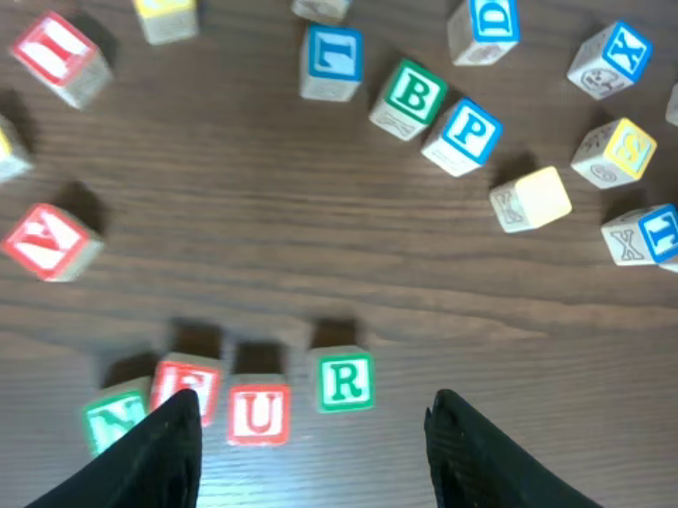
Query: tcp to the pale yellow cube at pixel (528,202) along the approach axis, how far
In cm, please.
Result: The pale yellow cube at pixel (528,202): 18.5cm.
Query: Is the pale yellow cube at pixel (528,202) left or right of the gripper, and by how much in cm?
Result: Best guess: 12.8cm right.
